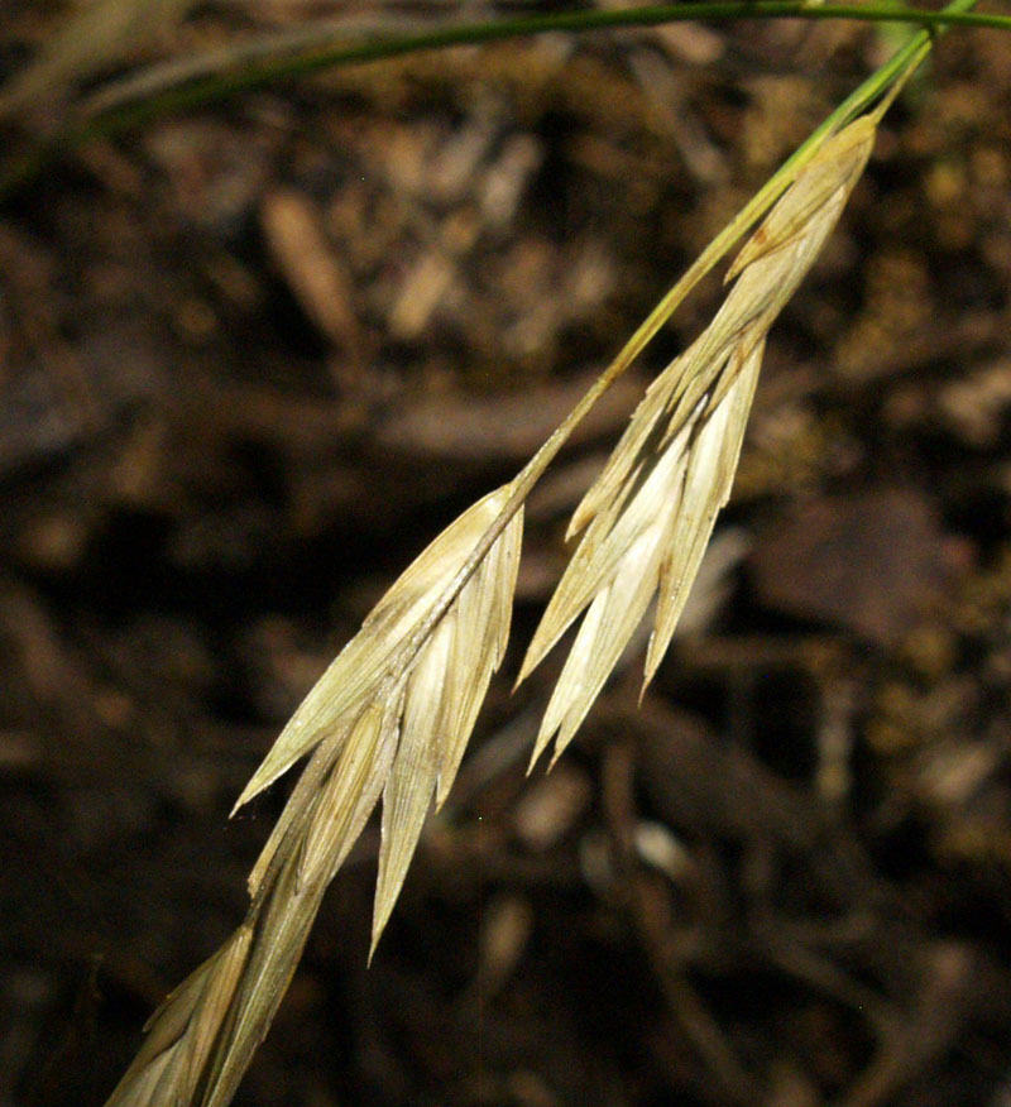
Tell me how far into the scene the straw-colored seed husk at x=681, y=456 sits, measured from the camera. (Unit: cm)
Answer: Approx. 5.5 cm
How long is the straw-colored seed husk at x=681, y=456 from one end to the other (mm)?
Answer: Approx. 26 mm
